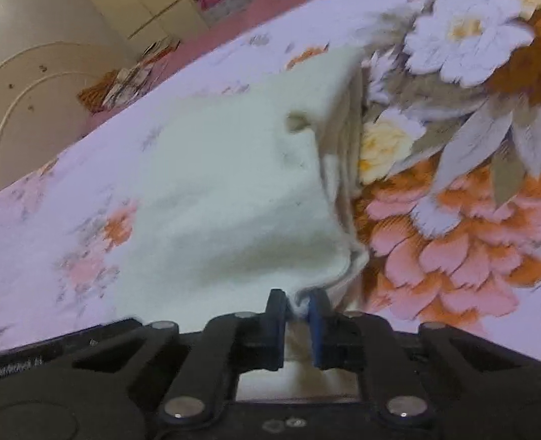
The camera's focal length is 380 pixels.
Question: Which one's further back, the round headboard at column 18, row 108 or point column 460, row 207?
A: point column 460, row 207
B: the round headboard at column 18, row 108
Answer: B

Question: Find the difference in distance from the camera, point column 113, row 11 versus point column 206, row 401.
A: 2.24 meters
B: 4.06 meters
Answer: A

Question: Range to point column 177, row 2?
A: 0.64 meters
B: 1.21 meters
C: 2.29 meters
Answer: C

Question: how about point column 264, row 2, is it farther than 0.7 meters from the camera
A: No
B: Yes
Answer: B

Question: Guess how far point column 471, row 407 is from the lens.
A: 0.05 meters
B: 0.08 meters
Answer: A

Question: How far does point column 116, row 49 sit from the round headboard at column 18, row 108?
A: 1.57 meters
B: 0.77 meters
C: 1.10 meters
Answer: C

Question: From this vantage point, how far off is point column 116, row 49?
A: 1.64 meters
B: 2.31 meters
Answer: B

